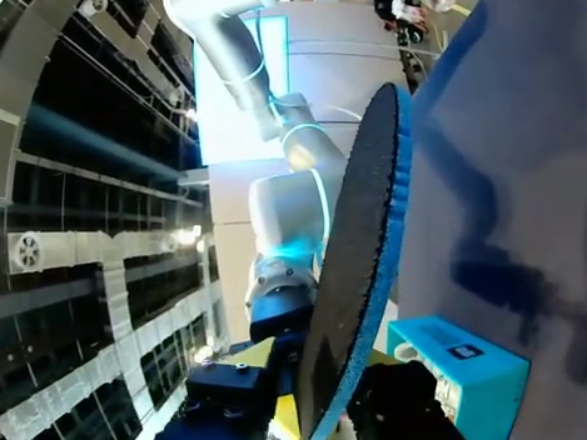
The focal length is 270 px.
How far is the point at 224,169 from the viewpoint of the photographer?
2150 mm

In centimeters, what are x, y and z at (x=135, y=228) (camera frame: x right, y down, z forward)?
(-347.2, 12.0, 508.6)

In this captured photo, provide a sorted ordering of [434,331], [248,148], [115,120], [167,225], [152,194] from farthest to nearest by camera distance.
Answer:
1. [167,225]
2. [152,194]
3. [115,120]
4. [248,148]
5. [434,331]

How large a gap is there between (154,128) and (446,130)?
6.22 meters

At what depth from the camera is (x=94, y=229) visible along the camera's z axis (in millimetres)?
3949

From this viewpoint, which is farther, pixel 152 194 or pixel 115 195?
pixel 152 194

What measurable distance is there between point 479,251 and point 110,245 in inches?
216.16

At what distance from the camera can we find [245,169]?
84.51 inches

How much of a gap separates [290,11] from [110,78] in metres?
3.83

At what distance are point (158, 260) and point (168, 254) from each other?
0.43 m

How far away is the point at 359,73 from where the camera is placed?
2103 mm

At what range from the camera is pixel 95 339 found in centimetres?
362.8

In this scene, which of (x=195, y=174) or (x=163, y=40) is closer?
(x=163, y=40)

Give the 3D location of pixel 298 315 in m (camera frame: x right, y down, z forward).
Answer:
(0.004, 0.080, 0.211)

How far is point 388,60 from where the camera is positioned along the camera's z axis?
2.10 m

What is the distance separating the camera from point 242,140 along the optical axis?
1.78m

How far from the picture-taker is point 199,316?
265.46 inches

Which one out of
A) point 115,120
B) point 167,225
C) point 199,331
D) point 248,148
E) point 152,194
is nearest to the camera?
point 248,148

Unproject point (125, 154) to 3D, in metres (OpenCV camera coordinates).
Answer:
(-3.288, -1.330, 4.327)

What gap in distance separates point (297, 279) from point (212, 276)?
7.27 metres

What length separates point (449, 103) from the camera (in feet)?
1.60

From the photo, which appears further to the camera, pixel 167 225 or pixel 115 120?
pixel 167 225

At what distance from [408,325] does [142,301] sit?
5.99 metres
